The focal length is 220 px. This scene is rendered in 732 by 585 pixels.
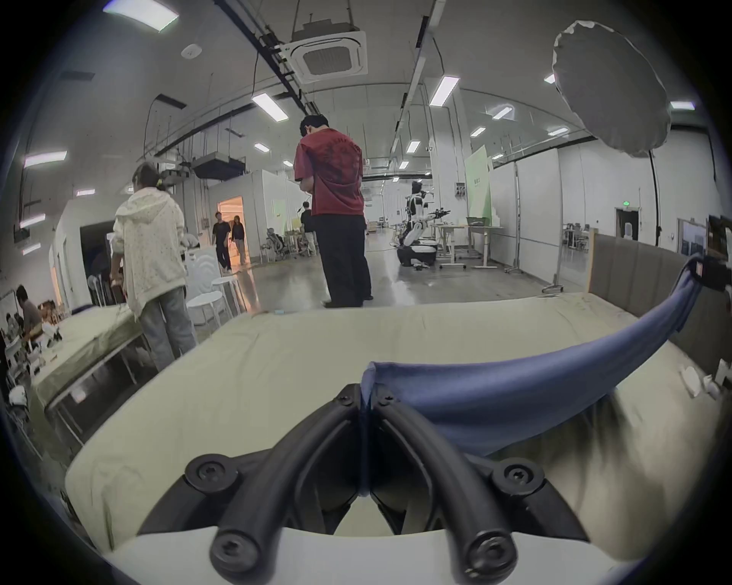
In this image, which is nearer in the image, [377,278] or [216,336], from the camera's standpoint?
[216,336]

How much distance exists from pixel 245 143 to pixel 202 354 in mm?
9372

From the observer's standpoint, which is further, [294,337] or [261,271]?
[261,271]

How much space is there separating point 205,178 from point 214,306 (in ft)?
20.88

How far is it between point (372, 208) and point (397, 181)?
52.17 inches

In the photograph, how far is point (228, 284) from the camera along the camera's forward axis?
2135mm

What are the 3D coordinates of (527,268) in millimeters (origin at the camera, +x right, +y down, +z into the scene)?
(2451, -382, 2686)

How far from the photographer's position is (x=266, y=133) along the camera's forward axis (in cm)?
629.9

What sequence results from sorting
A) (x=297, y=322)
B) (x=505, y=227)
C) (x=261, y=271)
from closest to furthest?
1. (x=297, y=322)
2. (x=505, y=227)
3. (x=261, y=271)

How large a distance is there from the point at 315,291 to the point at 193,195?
20.261 feet

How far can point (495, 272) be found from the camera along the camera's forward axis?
10.220ft

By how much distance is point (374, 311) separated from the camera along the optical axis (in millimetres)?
905

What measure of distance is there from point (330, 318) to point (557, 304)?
3.434 ft

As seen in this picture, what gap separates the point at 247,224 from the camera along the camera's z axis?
6.25 metres

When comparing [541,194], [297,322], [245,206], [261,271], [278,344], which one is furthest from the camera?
[245,206]

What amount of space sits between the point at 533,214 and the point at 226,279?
4022 millimetres

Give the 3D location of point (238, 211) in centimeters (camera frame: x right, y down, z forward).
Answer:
(-434.5, -280.2, 620.4)

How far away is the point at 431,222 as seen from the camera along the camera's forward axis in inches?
183.25

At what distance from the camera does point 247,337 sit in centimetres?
74.2

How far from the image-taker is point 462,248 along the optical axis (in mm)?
5269

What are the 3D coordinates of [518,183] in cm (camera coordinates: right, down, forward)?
(234.1, -168.9, 251.0)

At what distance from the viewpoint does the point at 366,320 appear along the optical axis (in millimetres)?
826

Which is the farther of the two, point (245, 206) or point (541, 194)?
point (245, 206)
